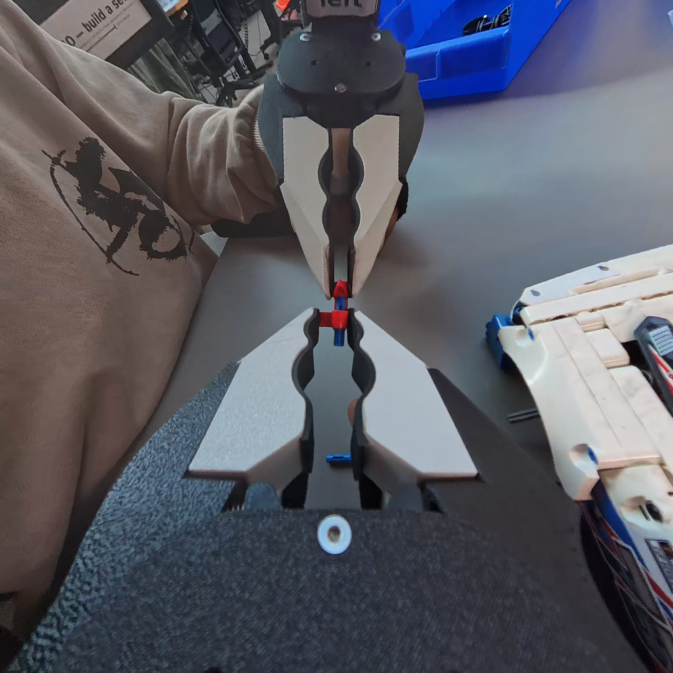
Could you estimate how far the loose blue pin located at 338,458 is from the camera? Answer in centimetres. 16.5 cm from the camera.
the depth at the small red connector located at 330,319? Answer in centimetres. It's roughly 13.4 cm from the lens.
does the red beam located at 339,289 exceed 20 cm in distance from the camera No
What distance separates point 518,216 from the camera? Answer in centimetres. Depth: 20.4 cm.
